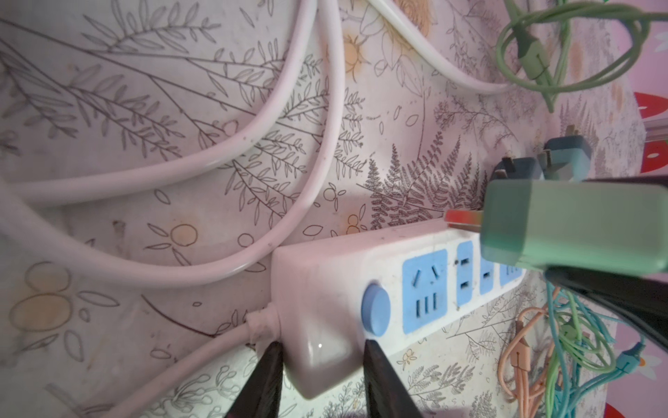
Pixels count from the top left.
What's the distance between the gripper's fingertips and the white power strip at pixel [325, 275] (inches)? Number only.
1.4

